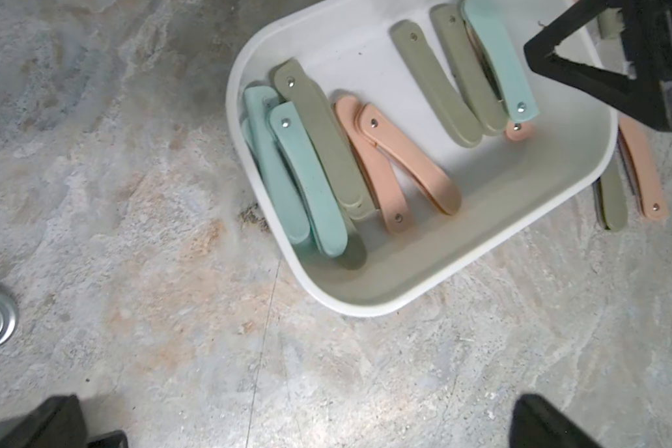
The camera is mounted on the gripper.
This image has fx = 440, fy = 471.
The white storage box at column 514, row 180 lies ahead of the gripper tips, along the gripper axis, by 22.3 centimetres.
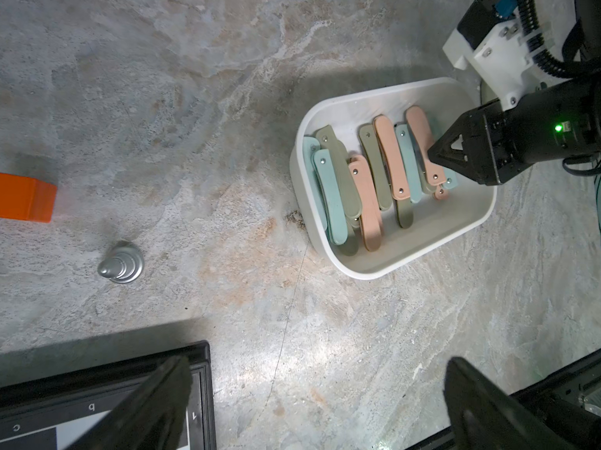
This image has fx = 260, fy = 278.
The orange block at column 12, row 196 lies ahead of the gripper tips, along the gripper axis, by 10.6 centimetres.
